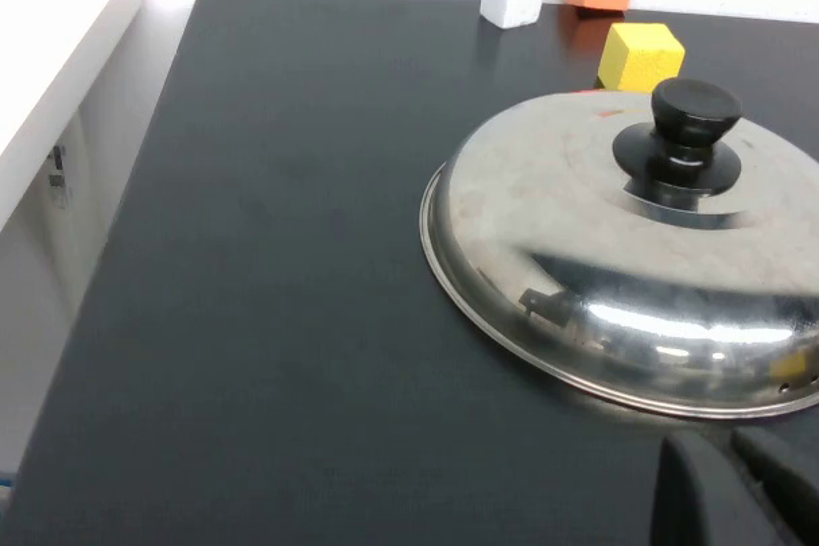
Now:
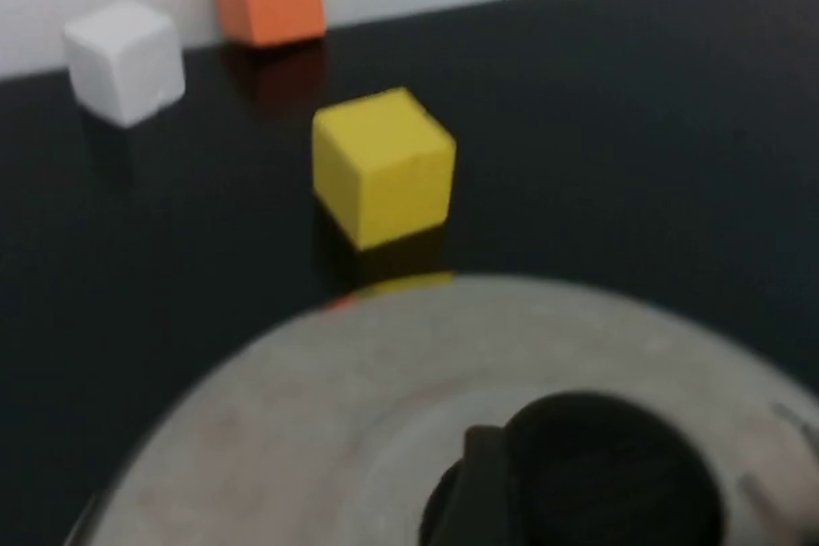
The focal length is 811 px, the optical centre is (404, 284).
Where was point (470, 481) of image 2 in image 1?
on the gripper
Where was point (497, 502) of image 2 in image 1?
on the gripper
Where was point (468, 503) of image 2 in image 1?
on the gripper
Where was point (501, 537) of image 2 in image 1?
on the gripper
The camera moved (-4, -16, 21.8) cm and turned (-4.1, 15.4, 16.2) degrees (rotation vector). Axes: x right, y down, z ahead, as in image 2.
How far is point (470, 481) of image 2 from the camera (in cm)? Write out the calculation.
Same point in image 1: it moves with the camera, so can't triangulate
Depth by eye ≈ 9.4 cm
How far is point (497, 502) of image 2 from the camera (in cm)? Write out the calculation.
Same point in image 1: it moves with the camera, so can't triangulate
Depth by eye ≈ 8.8 cm
